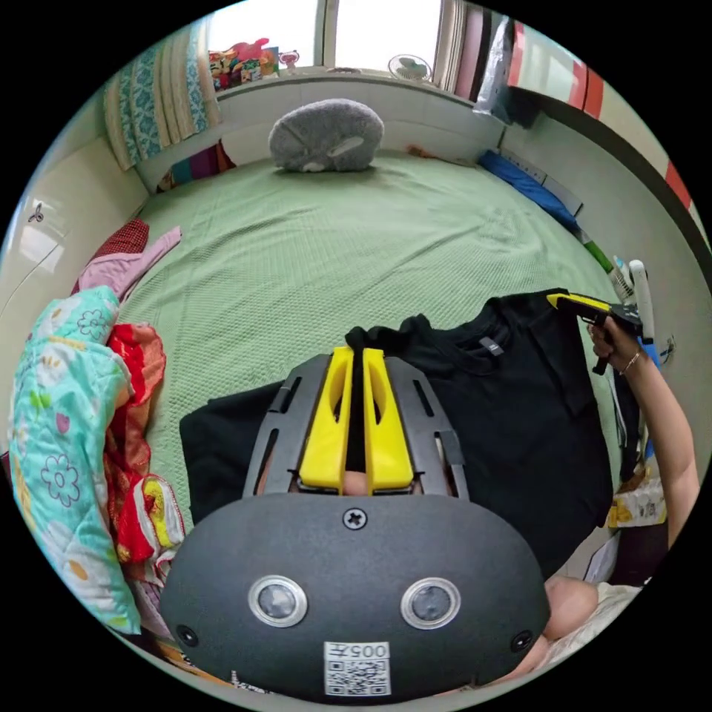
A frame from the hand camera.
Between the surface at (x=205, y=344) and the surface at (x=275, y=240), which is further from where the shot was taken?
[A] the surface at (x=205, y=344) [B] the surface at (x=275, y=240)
B
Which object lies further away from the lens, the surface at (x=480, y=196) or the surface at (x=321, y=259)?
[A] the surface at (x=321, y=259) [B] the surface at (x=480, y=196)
B
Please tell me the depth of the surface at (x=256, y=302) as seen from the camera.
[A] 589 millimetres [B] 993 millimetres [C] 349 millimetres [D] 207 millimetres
C
